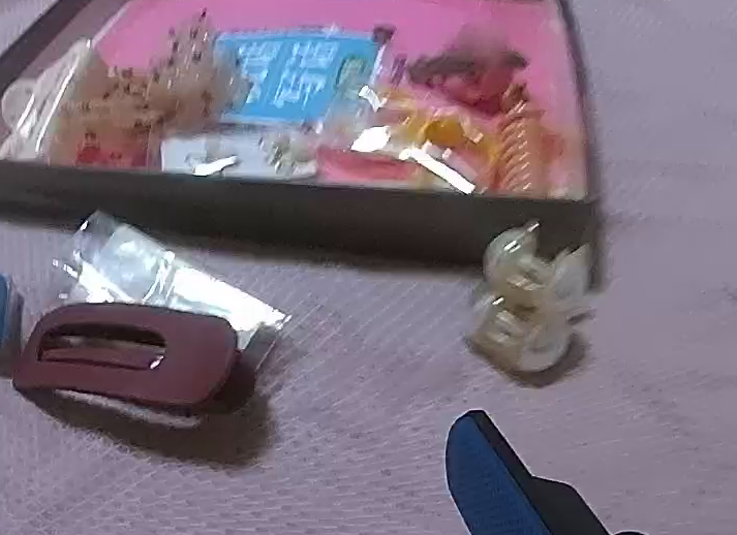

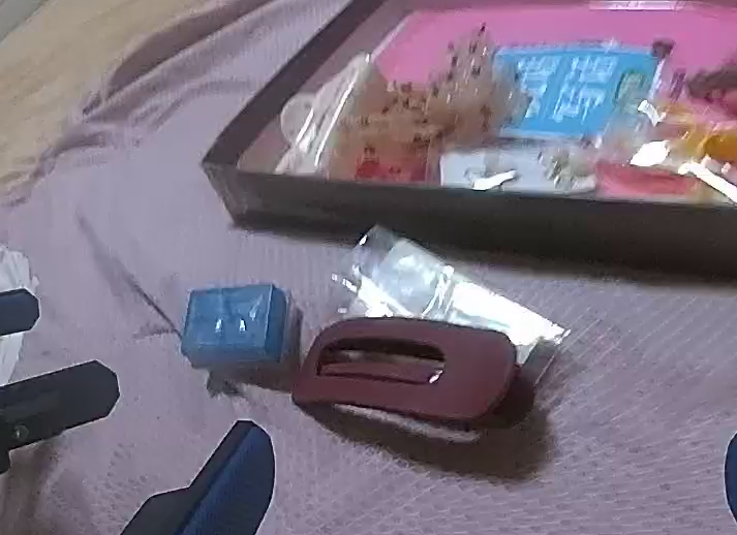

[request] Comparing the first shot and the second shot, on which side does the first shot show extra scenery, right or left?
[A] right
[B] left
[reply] [A]
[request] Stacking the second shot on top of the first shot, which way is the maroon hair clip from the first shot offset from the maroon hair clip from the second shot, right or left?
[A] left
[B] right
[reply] [A]
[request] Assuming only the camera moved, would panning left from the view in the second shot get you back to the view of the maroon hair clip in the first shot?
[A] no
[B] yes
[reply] [A]
